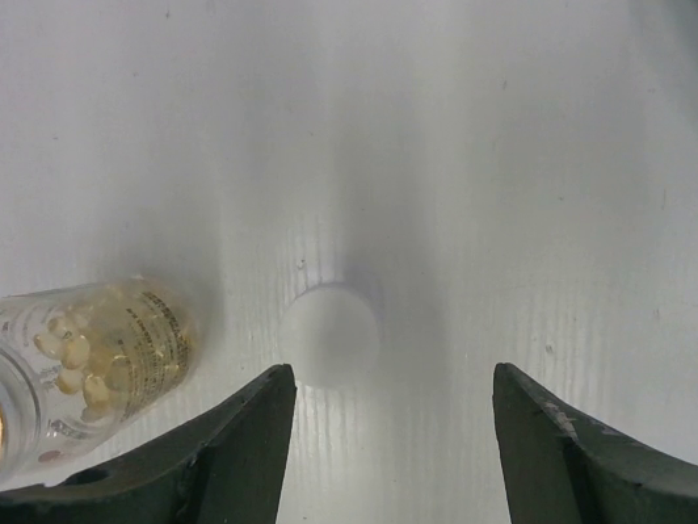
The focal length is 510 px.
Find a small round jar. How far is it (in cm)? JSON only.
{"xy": [68, 363], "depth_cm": 13.7}
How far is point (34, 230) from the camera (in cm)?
19.8
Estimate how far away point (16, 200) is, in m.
0.197
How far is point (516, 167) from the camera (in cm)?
19.0
